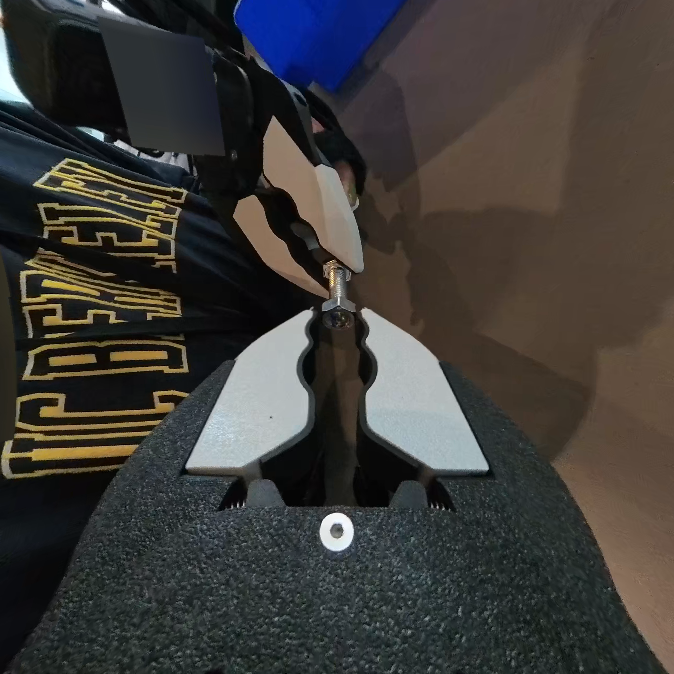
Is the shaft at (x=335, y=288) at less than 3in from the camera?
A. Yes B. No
B
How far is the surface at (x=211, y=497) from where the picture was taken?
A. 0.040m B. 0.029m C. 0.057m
C
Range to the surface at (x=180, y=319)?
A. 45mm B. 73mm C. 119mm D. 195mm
D
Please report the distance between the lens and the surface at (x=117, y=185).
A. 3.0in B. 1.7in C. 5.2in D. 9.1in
D
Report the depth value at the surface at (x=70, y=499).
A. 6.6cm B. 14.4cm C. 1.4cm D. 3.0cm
B
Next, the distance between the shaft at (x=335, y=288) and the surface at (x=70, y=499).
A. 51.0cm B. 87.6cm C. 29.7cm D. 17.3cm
D
